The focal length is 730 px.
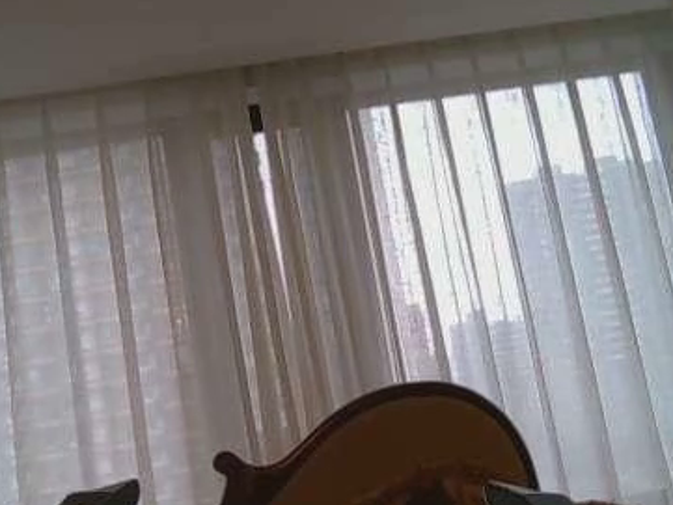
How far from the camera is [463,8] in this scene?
2.539 m

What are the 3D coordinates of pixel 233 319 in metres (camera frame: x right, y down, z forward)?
(-0.370, 0.243, 2.608)

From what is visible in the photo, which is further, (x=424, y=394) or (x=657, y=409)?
(x=657, y=409)

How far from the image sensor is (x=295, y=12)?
235.7cm

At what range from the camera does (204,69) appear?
2.648 metres

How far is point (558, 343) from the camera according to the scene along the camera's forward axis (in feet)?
8.871

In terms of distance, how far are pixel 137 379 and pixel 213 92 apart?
112.3 centimetres

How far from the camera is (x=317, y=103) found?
9.441ft

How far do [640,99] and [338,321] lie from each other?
147.1cm

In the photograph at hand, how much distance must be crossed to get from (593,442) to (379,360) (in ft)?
2.674

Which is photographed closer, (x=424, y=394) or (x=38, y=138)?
(x=424, y=394)

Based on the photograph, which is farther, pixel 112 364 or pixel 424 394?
pixel 112 364

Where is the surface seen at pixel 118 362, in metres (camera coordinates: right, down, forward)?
(-0.775, 0.390, 2.526)

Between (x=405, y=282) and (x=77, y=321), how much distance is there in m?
1.201

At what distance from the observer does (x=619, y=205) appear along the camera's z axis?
286.6 centimetres

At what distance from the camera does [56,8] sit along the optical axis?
2.076 m

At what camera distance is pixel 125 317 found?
8.426 ft

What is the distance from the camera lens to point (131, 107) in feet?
9.096

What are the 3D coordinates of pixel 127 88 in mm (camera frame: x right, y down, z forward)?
(-794, -621, 2791)

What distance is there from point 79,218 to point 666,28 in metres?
2.396

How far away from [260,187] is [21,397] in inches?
45.41
